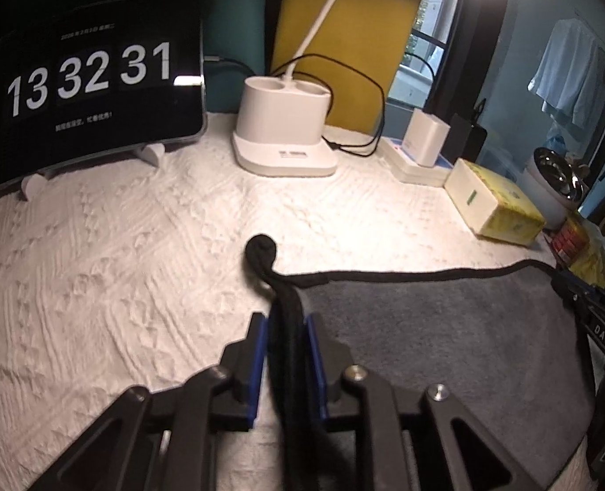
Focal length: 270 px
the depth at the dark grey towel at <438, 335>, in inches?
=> 5.7 inches
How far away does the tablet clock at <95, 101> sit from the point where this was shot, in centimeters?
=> 16.9 centimeters
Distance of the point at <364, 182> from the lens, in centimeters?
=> 26.5 centimeters
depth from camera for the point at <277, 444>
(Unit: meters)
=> 0.094 meters
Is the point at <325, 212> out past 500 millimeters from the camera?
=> no
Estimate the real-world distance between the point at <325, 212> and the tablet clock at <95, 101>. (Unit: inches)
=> 9.5 inches
